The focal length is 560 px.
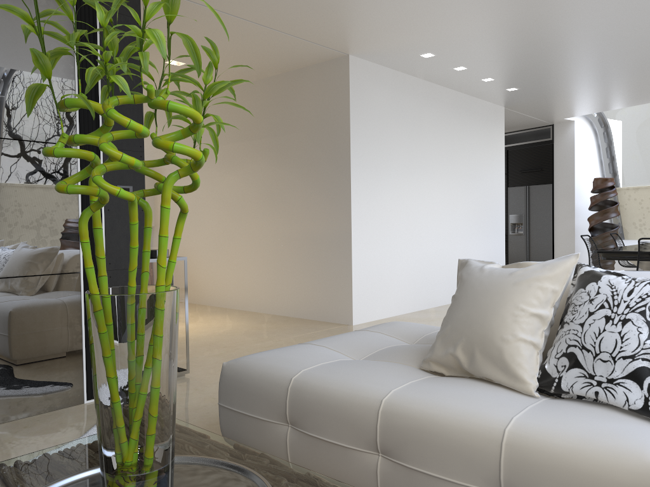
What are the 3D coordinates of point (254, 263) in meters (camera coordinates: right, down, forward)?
(-0.89, 0.25, 7.12)

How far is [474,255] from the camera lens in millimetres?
8130

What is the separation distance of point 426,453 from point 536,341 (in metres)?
0.57

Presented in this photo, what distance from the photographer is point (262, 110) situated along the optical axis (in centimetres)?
693

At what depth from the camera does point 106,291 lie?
1284 millimetres

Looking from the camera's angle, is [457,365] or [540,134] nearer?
[457,365]

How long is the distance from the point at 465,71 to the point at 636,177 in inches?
218

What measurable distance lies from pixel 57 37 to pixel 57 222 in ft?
7.53

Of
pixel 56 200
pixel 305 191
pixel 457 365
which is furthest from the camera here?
pixel 305 191

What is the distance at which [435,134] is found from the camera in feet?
24.0

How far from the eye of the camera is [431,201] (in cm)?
725

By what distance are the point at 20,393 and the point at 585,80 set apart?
23.4ft

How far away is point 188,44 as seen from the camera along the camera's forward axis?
4.14 ft

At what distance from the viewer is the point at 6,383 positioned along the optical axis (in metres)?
3.15

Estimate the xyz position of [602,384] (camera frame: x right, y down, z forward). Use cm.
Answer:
(87, 44, 177)

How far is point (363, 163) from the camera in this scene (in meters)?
6.19

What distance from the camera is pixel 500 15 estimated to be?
493cm

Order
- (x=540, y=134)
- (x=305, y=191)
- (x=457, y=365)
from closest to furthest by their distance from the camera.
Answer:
(x=457, y=365) < (x=305, y=191) < (x=540, y=134)

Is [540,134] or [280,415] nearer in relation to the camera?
[280,415]

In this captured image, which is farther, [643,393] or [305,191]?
[305,191]

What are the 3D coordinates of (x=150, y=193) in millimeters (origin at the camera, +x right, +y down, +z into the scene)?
(-451, -131, 1458)

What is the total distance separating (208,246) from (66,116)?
4452 mm

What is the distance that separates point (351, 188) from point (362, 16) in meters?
1.79
